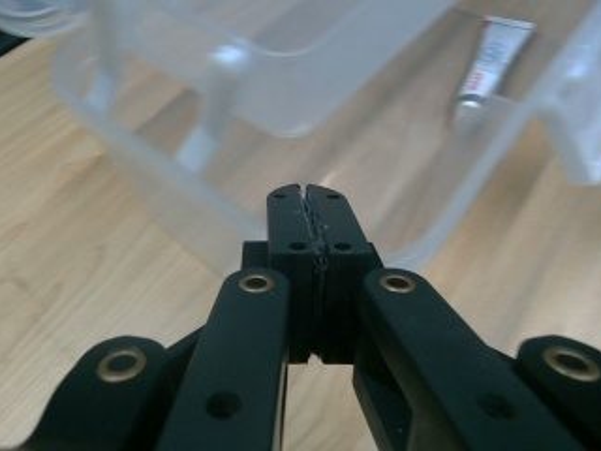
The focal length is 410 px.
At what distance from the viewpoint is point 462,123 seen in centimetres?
26.3

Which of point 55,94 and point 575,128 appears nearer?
point 575,128

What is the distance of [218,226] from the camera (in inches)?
9.64

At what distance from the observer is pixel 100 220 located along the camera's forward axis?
25.0 cm

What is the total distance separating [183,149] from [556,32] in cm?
30.5

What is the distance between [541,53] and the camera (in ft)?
1.051

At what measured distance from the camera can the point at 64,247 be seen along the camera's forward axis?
240 mm

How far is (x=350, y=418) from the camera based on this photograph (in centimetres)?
18.8

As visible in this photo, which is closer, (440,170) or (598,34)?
(598,34)

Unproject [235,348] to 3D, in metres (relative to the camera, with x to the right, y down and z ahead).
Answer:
(-0.010, 0.018, 0.060)

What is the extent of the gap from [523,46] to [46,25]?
40.5cm

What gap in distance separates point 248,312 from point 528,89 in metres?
0.310

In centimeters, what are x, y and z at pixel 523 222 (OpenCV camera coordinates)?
(12.7, -0.2, 24.2)

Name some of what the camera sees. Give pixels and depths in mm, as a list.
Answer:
- tube (491,61): 289 mm

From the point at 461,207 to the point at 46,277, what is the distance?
0.249 meters

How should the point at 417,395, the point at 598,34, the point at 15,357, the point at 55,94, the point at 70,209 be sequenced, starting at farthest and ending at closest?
the point at 55,94
the point at 70,209
the point at 15,357
the point at 598,34
the point at 417,395

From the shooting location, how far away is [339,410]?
0.190 m

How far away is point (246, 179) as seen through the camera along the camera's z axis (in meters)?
0.263
